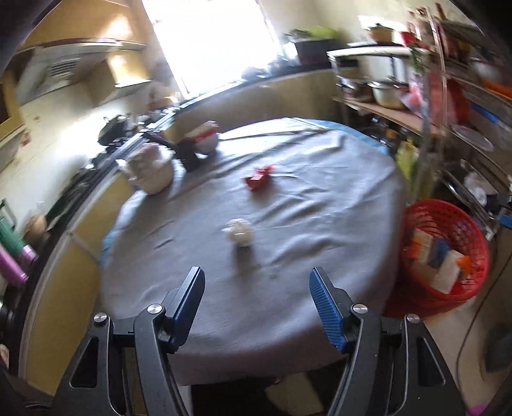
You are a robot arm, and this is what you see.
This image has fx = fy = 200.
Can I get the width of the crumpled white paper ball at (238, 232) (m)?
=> roughly 0.040 metres
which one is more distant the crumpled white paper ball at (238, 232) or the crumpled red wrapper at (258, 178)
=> the crumpled red wrapper
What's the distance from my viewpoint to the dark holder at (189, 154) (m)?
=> roughly 0.623 metres
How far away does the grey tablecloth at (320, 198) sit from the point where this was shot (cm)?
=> roughly 35.2 centimetres
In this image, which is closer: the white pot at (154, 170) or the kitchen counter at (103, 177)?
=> the white pot
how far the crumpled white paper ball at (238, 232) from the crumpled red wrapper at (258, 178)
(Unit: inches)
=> roughly 6.4 inches
